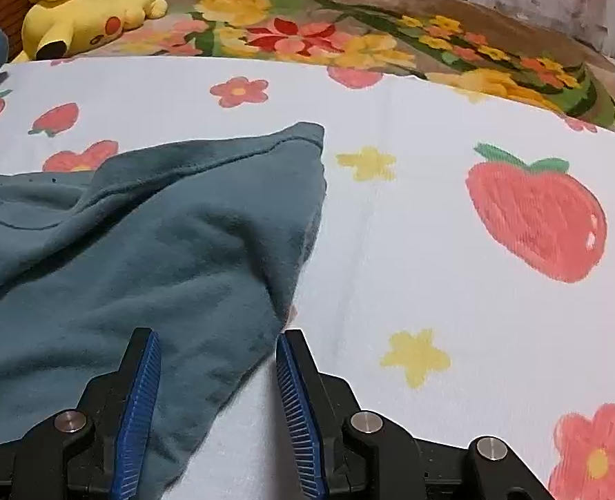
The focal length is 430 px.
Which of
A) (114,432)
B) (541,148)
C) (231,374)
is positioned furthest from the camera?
(541,148)

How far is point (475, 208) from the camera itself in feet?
0.59

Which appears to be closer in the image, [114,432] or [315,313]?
[114,432]

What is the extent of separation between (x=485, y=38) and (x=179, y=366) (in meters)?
1.18

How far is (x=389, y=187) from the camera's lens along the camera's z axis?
188mm

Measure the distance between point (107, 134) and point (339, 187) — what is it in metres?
0.13

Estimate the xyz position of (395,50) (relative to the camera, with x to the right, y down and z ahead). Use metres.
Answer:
(0.216, -0.440, 0.925)

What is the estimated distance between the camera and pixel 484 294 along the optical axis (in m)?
0.15

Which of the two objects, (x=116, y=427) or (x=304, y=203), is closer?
(x=116, y=427)

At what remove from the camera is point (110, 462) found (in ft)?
0.22

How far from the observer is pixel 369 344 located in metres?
0.14

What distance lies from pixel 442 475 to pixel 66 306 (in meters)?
0.13

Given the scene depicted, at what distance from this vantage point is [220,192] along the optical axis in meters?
0.15

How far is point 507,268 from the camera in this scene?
16.1 cm

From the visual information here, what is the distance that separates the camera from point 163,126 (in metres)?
0.22

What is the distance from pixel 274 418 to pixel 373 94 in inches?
7.05

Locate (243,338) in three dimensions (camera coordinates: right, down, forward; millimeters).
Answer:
(-19, 27, 135)

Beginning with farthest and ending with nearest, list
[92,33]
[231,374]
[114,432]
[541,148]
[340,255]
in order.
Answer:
[92,33]
[541,148]
[340,255]
[231,374]
[114,432]

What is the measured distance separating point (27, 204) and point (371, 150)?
159mm

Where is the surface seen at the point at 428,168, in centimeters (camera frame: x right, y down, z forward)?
(5.6, -3.6, 19.6)

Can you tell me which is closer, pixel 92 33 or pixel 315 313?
pixel 315 313

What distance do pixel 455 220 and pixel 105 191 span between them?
14.0 cm

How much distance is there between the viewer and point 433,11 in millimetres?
1100
